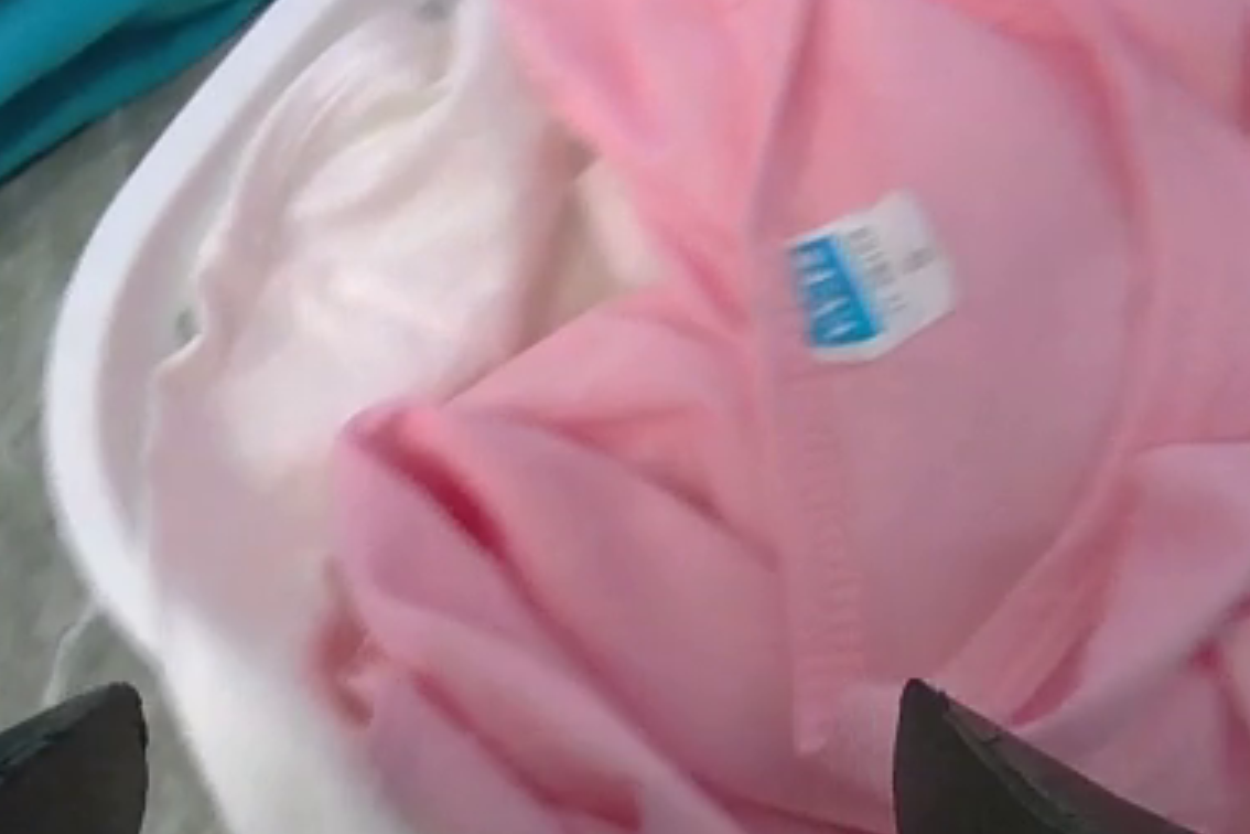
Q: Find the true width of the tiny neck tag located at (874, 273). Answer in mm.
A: 25 mm.
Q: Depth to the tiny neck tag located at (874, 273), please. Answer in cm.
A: 21.8 cm.
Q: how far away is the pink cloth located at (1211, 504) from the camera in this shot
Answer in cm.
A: 19.8 cm.
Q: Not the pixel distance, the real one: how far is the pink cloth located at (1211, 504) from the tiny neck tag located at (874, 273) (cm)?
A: 6.5 cm.
